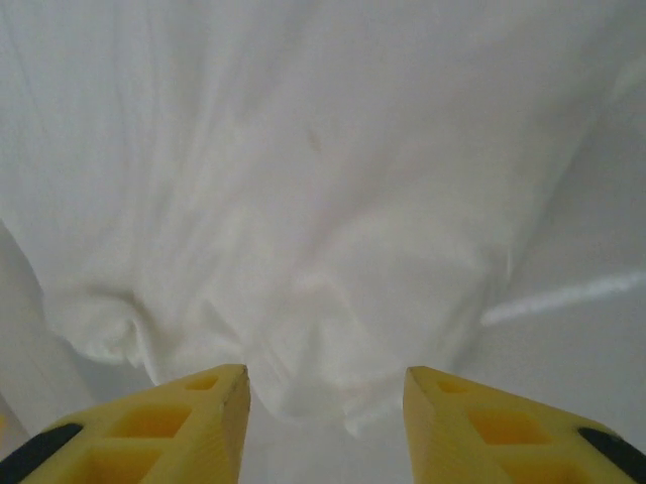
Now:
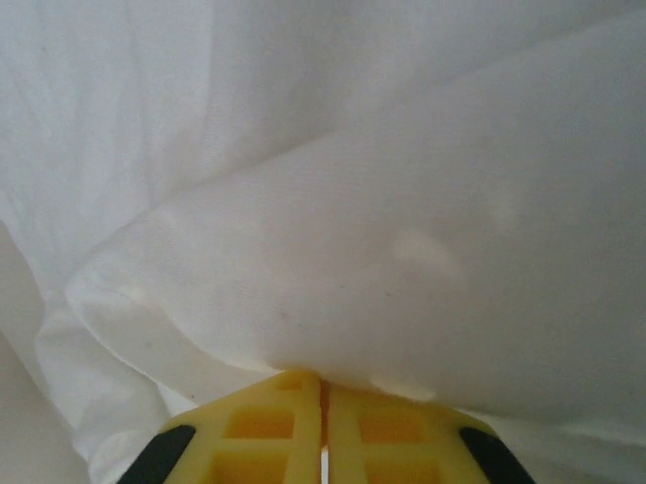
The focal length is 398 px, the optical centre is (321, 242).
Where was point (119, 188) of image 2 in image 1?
[107, 176]
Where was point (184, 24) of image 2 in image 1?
[140, 87]
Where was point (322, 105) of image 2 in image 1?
[197, 110]
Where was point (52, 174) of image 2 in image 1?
[60, 183]
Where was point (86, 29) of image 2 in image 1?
[90, 95]
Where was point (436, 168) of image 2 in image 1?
[236, 125]
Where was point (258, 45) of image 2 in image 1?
[171, 91]
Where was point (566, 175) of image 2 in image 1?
[268, 118]
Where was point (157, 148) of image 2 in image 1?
[129, 147]
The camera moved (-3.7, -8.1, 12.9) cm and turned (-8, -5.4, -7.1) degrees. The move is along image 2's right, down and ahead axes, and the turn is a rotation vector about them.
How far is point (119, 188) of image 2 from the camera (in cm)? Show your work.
Match in image 1: (107, 176)
Lens distortion: small
Corrected for the turn = (107, 176) rotated by (8, 5.4, 7.1) degrees = (159, 98)
Parallax in y = 98 - 188 = -90 px
Pixels from centre = 98 - 242 = -144 px
Depth = (focal length * move down - pixels from centre * move ahead) / parallax = (398 * (-8.1) - (-144) * 12.9) / (-90) = (-3223.8 - (-1857.6)) / (-90) = -1366.2 / (-90) = 15.2 cm
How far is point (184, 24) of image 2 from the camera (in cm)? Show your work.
Match in image 1: (140, 87)
Lens distortion: small
Corrected for the turn = (140, 87) rotated by (8, 5.4, 7.1) degrees = (197, 6)
Parallax in y = 6 - 24 = -18 px
Pixels from centre = 6 - 242 = -236 px
Depth = (focal length * move down - pixels from centre * move ahead) / parallax = (398 * (-8.1) - (-236) * 12.9) / (-18) = (-3223.8 - (-3044.4)) / (-18) = -179.4 / (-18) = 10.0 cm
